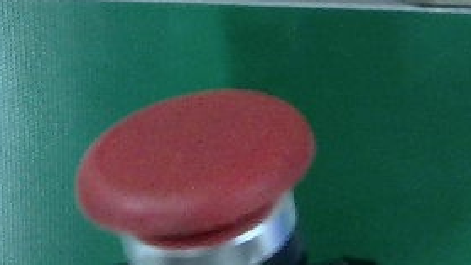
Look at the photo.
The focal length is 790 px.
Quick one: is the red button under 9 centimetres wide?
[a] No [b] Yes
b
